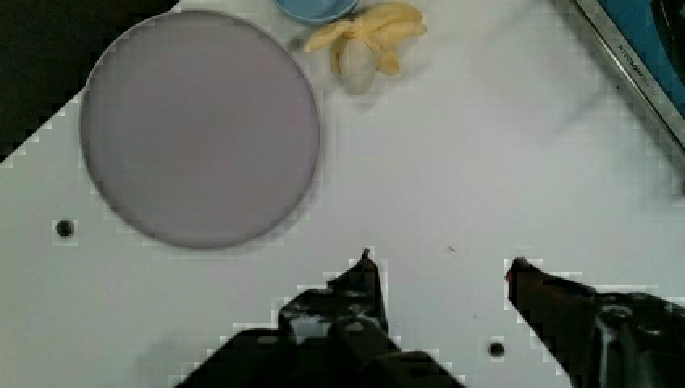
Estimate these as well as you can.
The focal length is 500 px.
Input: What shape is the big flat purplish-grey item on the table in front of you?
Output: Round, like a disc.
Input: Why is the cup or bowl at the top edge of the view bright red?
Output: It isn't red; it's blue.
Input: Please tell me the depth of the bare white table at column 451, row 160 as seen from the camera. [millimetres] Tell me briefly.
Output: Depth: 542 millimetres.
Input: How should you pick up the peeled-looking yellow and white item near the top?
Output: Grip it gently around its pale body, since the yellow flaps look soft and floppy.
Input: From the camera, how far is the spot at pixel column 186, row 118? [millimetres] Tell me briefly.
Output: About 518 millimetres.
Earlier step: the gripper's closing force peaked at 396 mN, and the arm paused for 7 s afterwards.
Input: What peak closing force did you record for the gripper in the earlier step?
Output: The gripper's closing force peaked at 396 mN.
